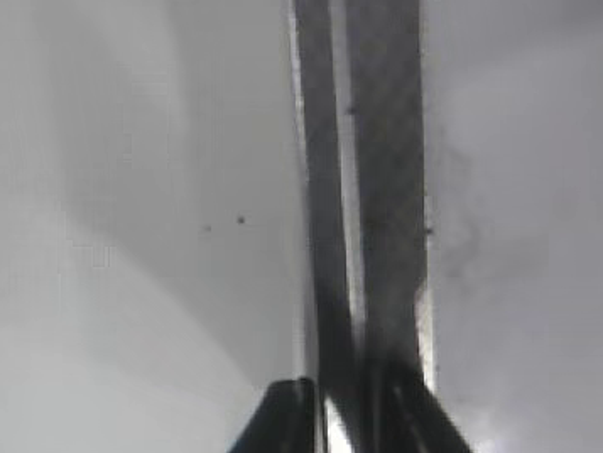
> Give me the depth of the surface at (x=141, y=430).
12.8 cm
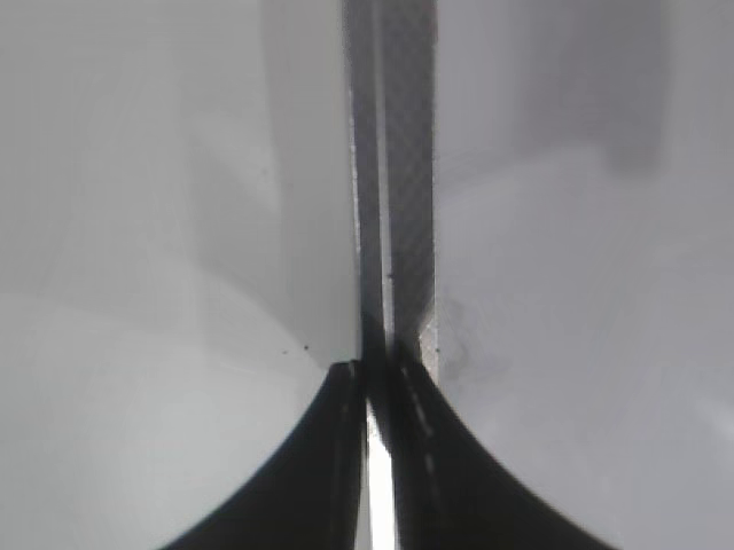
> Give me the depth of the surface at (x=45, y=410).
12.5 cm
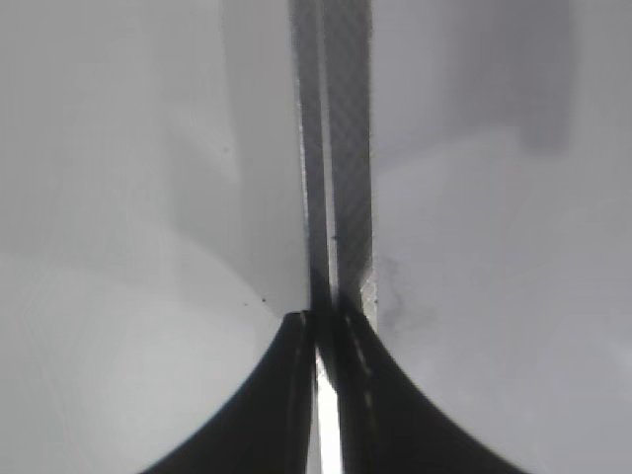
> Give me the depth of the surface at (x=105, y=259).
12.0 cm
